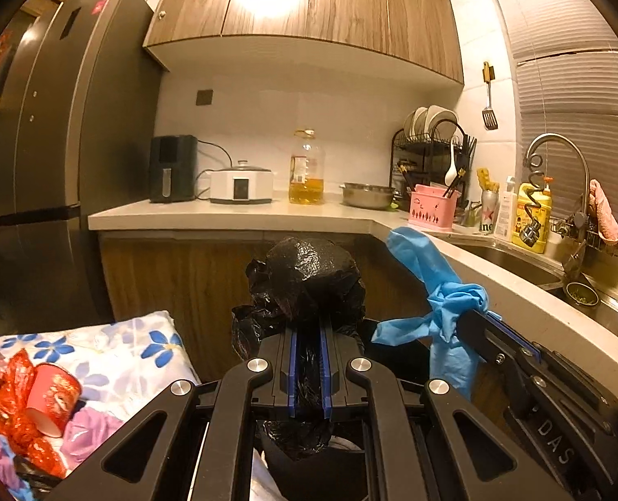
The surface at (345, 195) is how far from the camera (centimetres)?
115.5 cm
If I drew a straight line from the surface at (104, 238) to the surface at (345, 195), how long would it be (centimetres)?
102.7 cm
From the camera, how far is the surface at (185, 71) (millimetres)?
975 mm
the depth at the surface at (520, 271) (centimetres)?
58.1 cm
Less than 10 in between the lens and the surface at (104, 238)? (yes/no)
no
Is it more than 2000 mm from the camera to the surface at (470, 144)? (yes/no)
no
